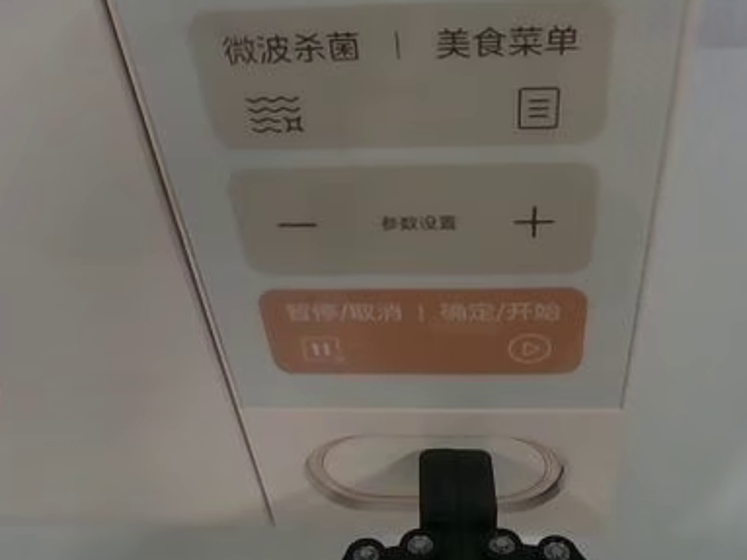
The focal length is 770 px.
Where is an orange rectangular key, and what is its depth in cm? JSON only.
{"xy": [422, 332], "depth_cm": 14.1}
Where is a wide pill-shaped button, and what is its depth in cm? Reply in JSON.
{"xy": [377, 469], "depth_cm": 16.9}
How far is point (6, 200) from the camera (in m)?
0.128
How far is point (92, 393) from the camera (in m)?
0.160
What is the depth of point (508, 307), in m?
0.135
